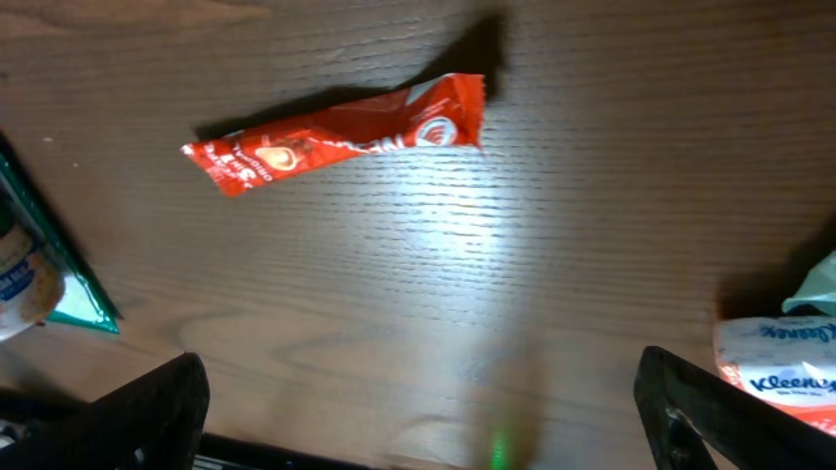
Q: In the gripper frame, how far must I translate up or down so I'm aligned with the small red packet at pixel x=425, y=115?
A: up: 4.7 cm
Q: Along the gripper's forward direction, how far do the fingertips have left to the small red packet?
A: about 7.8 cm
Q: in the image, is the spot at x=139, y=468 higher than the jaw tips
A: no
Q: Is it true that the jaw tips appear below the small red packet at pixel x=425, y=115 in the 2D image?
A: yes
